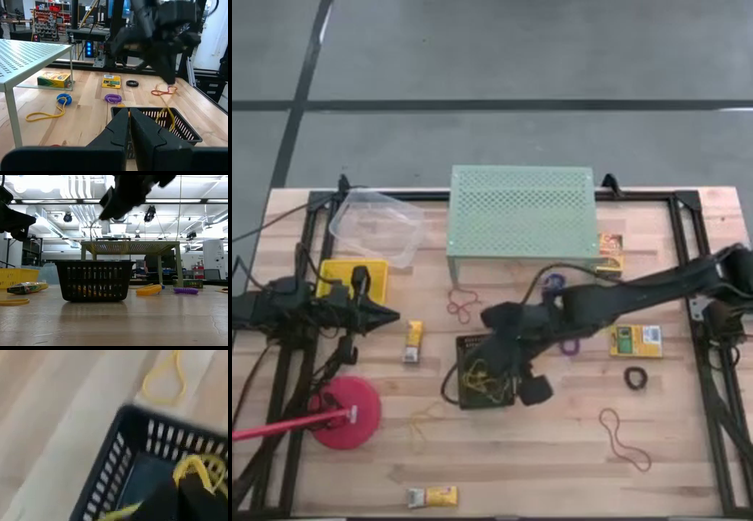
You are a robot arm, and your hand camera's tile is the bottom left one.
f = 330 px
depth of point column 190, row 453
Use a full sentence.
Point column 190, row 453 sits 8.8 in from the camera.

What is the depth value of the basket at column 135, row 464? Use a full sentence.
The z-distance from the camera to the basket at column 135, row 464 is 9.8 in.

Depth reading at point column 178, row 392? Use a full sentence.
Point column 178, row 392 sits 10.8 in from the camera.

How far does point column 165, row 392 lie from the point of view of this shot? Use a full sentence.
Point column 165, row 392 appears at a camera distance of 10.8 in.

